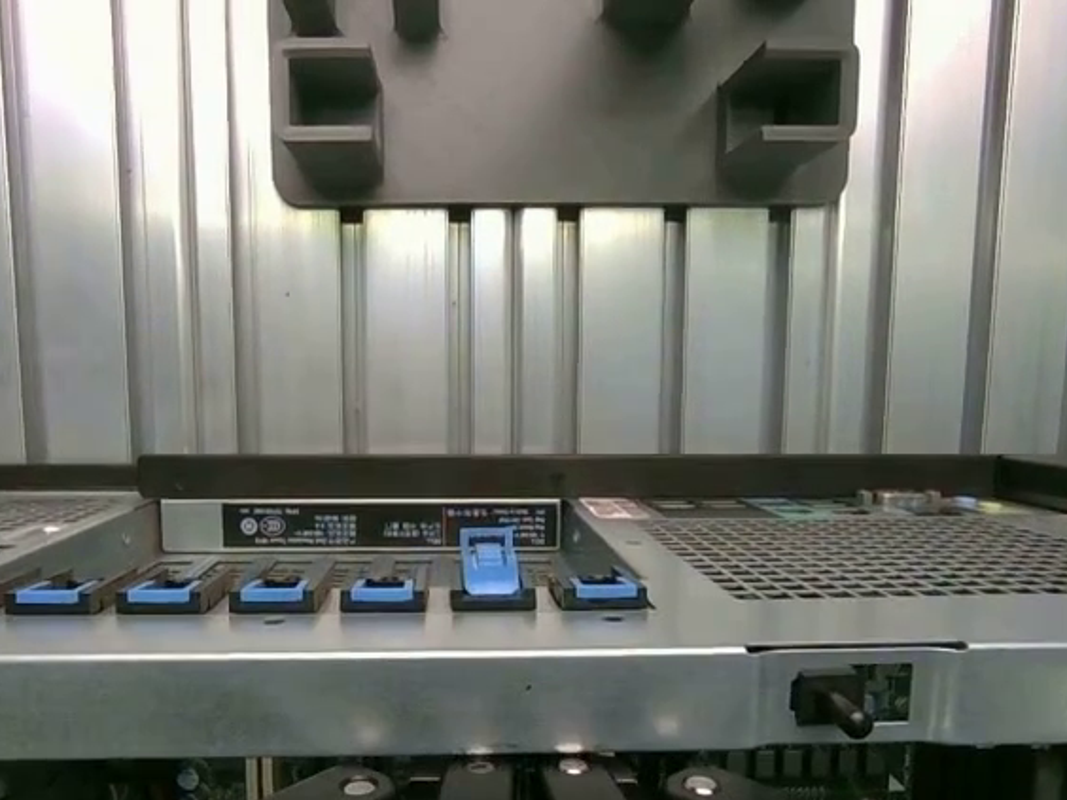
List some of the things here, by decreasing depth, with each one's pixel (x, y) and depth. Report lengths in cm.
- dark gray plastic panel: [377, 103], 26.0 cm
- blue latch: [490, 566], 14.8 cm
- blue latch: [612, 585], 14.2 cm
- blue latch: [366, 591], 13.6 cm
- blue latch: [284, 591], 13.6 cm
- blue latch: [148, 592], 13.5 cm
- blue latch: [44, 592], 13.4 cm

